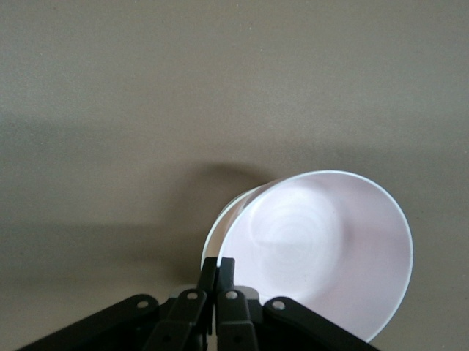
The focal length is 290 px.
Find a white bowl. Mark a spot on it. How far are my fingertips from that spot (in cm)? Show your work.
Where the fingertips would meet: at (218, 285), depth ≈ 16.4 cm
White bowl: at (321, 239), depth ≈ 20.8 cm
Ahead = object depth − fingertip depth = 20.8 − 16.4 = 4.4 cm
Right of the fingertips ≈ 7.2 cm
Down from the fingertips ≈ -1.7 cm
Straight-line distance = √(ahead² + right² + down²) = √(4.4² + 7.2² + (-1.7)²) = 8.6 cm
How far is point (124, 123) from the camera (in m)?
0.201
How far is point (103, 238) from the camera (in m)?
0.210
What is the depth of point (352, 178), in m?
0.170
